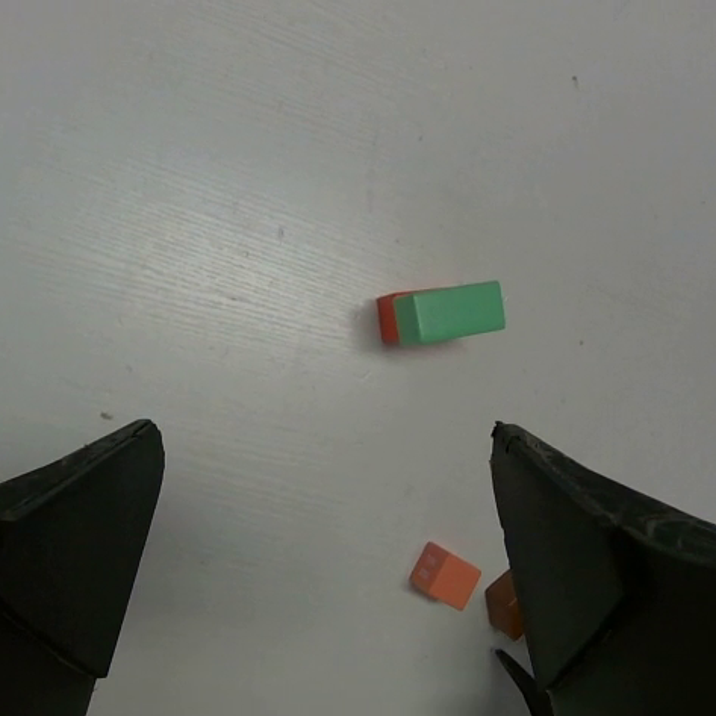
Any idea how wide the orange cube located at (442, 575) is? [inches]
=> Roughly 1.5 inches
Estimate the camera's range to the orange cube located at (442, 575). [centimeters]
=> Roughly 38.2 centimeters
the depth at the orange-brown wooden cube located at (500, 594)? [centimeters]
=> Roughly 41.5 centimeters
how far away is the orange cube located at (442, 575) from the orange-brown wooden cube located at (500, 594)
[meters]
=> Roughly 0.062 meters
